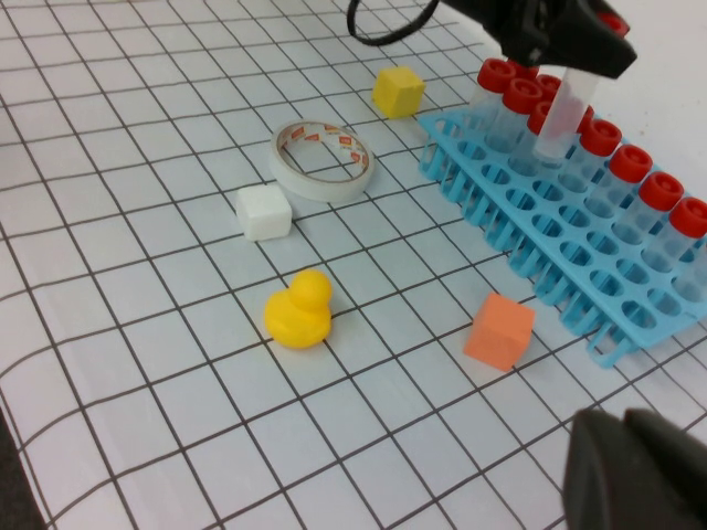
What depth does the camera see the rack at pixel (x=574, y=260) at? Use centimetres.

53.4 centimeters

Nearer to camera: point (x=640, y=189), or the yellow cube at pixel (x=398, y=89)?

Point (x=640, y=189)

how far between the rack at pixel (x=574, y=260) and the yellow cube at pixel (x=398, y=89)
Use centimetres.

24.8 centimeters

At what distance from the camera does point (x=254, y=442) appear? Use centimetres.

40.4 centimeters

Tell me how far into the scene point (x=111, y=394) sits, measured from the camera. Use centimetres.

40.5 centimeters

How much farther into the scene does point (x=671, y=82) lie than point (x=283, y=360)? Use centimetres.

24.1 centimeters

